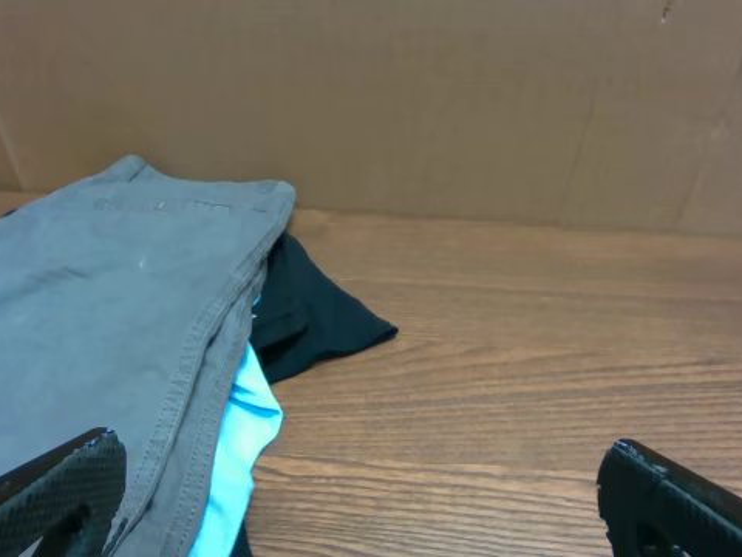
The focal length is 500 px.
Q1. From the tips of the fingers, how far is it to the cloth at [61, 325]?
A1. 30.7 cm.

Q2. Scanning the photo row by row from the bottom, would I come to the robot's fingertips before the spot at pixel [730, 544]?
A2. No.

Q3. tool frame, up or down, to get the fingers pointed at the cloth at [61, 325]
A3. Down.

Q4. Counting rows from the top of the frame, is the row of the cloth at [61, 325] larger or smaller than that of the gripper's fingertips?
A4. Smaller.

